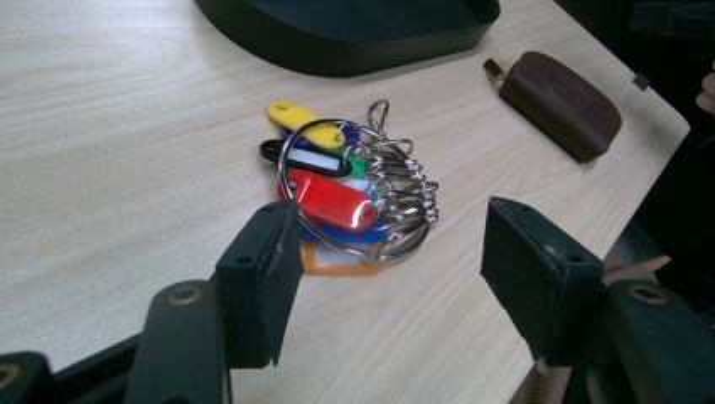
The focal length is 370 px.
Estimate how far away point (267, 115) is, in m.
0.20
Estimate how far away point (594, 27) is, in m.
0.56
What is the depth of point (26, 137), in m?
0.15
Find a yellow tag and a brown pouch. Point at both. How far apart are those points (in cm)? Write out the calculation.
Yellow tag: pixel (289, 113), depth ≈ 20.4 cm
Brown pouch: pixel (552, 96), depth ≈ 30.0 cm
Difference across the image ≈ 20.3 cm
Depth difference = 30.0 − 20.4 = 9.6 cm
Total distance = √(difference across the image² + depth difference²) = √(20.3² + 9.6²) = 22.5 cm
